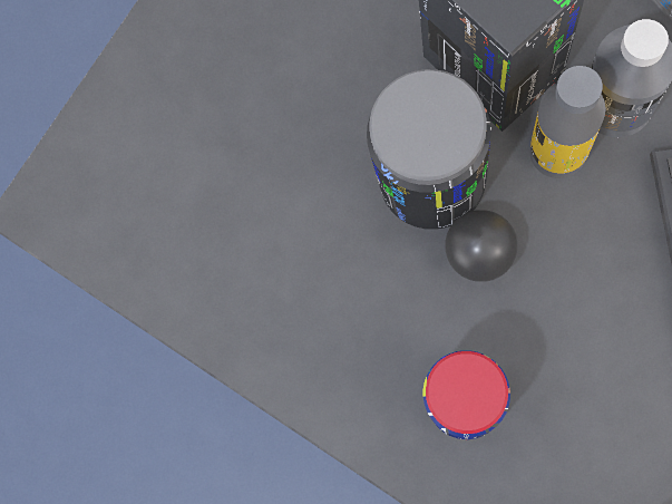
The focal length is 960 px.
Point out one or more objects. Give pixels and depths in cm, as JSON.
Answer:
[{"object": "ball", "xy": [480, 245], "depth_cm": 73.3}, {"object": "jar", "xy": [429, 147], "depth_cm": 66.6}, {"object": "bottle", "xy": [567, 123], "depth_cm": 68.2}]

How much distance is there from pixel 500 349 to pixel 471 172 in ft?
0.546

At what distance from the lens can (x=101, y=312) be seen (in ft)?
5.041

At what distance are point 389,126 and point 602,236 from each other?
0.721 ft

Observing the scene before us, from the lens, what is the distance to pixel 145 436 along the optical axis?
1487 mm

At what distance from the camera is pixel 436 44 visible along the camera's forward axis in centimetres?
77.2

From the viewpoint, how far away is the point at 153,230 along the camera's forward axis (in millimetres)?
827

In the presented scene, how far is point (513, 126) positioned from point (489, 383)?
249mm

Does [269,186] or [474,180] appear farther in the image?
[269,186]

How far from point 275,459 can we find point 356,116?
77.0cm

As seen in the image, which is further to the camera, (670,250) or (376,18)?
(376,18)

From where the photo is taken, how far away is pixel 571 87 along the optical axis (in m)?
0.659

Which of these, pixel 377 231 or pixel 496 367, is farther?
pixel 377 231

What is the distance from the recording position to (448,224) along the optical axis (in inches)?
30.83

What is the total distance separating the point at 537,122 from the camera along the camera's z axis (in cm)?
72.1

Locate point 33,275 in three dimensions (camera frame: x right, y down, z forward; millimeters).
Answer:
(-491, 39, 1564)

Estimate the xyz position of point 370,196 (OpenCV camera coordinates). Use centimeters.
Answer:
(2.9, -4.6, 81.0)

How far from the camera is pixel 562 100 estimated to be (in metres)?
0.660
